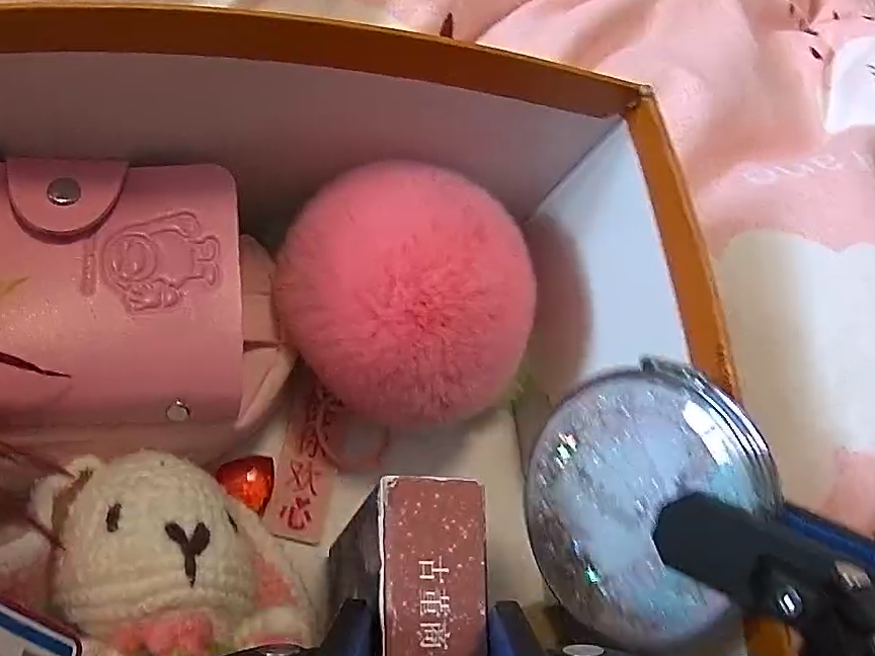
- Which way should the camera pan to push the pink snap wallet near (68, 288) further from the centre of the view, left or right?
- Right.
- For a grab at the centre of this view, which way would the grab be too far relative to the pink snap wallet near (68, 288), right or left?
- Right.
